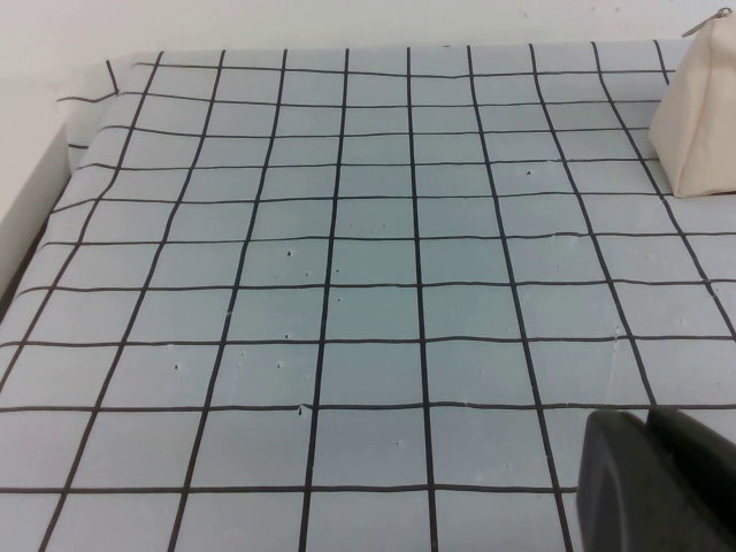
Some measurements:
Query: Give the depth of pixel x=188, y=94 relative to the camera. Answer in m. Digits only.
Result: 0.607
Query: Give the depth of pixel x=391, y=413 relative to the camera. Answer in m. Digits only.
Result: 0.342
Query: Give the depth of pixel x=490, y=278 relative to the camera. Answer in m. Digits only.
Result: 0.413
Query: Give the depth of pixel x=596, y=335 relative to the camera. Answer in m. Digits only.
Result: 0.376
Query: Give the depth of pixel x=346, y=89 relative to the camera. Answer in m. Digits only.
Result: 0.603
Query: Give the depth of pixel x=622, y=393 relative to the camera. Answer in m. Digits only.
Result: 0.346
